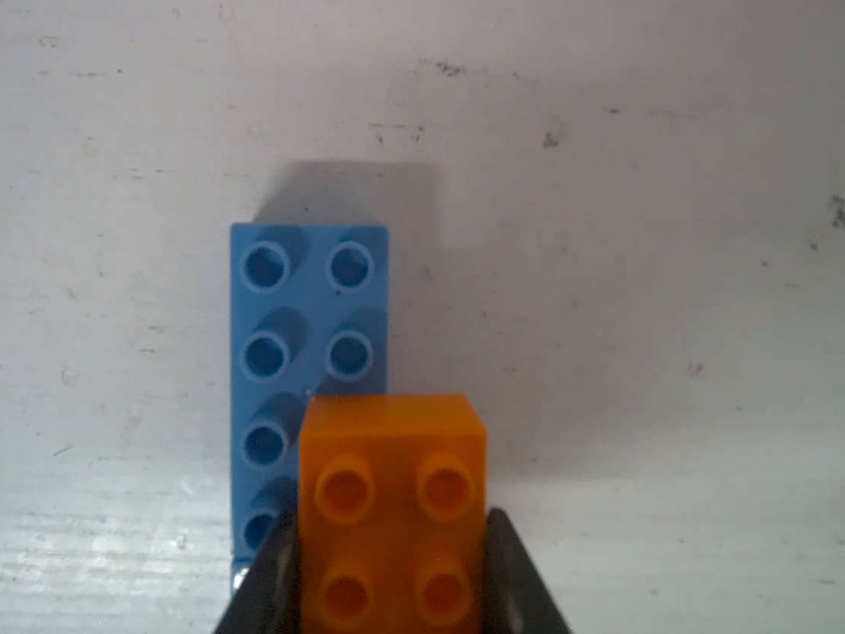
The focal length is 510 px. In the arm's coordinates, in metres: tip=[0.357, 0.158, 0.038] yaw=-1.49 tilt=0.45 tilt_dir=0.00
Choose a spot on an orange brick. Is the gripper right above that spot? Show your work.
Orange brick: at (394, 546)
Where the gripper would land: (394, 537)
Offset right in the image ≈ -0.001 m
Offset up in the image ≈ 0.005 m
Image right, in the arm's axes = (cos(yaw), sin(yaw)) = (cos(-1.49), sin(-1.49)) = (0.081, -0.997)
Image up, in the arm's axes = (-sin(yaw), cos(yaw)) = (0.997, 0.081)
Move = offset right × image right + offset up × image up = -0.001 × (0.081, -0.997) + 0.005 × (0.997, 0.081) = (0.005, 0.001) m
Goal = tip + move = (0.357, 0.158) + (0.005, 0.001) = (0.362, 0.159) m
Length of the move = √(0.005² + 0.001²) = 0.005 m
Lined up (within 0.02 m)? 0.005 < 0.02, so yes
